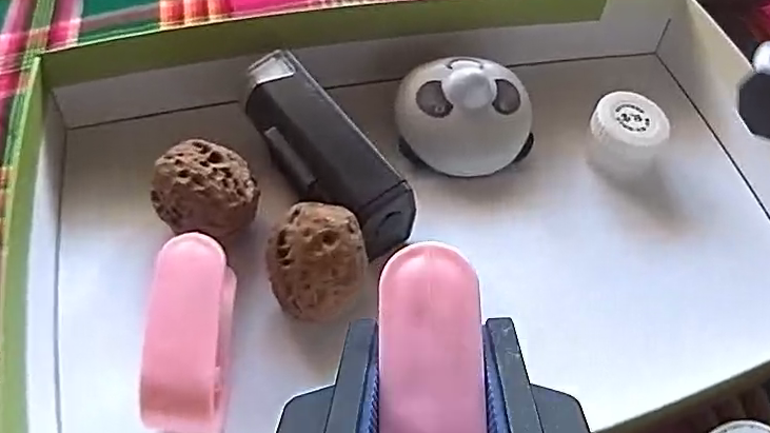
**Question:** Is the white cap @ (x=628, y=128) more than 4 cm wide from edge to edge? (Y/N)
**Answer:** N

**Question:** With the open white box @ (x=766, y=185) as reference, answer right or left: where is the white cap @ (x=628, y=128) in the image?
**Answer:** left

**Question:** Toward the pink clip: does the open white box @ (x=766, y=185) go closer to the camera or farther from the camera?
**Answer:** closer

